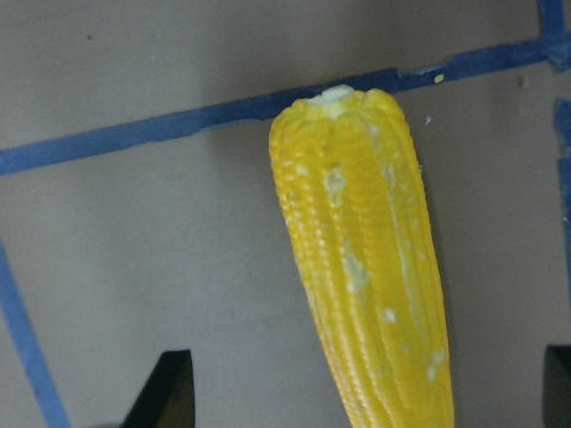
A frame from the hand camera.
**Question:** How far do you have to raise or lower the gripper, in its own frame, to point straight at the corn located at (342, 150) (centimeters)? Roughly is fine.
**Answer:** up 6

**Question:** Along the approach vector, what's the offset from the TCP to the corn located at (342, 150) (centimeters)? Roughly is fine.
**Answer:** 3

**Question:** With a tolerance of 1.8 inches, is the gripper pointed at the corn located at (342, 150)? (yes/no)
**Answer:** no

